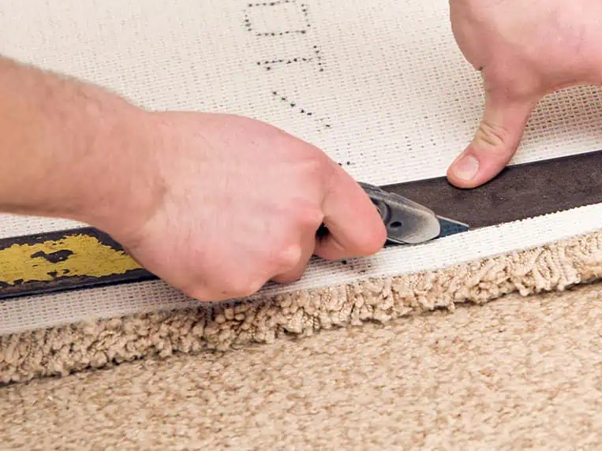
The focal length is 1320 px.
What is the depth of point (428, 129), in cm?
56.6
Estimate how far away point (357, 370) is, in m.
0.499
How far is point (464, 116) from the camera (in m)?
0.569
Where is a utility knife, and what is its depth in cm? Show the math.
Pixel: (409, 218)
Edge pixels: (359, 184), (462, 232)
Size in pixels = sqrt((462 - 359)**2 + (232 - 184)**2) = 114 px
Actual size ~ 4.6 cm
Distance = focal length * actual size / size in pixels = 1320 * 4.6 / 114 = 53.3 cm
